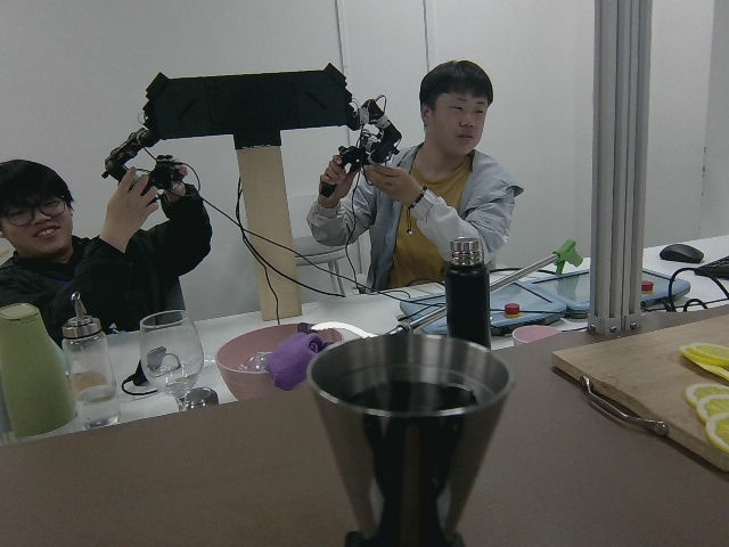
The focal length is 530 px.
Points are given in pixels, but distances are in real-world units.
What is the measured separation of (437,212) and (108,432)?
941mm

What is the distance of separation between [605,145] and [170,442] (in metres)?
0.612

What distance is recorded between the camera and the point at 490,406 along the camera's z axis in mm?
216

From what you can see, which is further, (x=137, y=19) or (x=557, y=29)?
(x=557, y=29)

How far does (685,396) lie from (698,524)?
0.550 feet

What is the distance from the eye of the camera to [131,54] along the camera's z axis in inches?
85.94

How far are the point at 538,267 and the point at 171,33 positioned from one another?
6.116ft

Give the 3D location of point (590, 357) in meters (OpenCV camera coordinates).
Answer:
(0.267, 0.096, 0.628)

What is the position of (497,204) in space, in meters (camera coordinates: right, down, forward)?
(0.365, -0.199, 1.464)

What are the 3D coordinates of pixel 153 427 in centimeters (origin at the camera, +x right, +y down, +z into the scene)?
(-23.5, 16.8, 58.8)

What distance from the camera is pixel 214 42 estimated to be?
2267 mm

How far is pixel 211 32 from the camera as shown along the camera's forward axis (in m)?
2.255

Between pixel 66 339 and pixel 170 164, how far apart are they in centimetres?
55.1

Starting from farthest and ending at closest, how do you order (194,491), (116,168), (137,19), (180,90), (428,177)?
(137,19), (428,177), (116,168), (180,90), (194,491)

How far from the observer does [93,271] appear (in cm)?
115.8

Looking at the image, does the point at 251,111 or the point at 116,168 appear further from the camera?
the point at 116,168

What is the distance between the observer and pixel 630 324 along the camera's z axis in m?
0.720

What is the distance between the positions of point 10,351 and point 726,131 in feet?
8.547

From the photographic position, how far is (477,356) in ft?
0.903

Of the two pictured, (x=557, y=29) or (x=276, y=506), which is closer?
(x=276, y=506)

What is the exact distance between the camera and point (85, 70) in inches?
84.54

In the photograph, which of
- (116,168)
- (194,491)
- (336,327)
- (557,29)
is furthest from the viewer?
(557,29)

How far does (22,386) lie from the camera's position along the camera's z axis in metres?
0.616
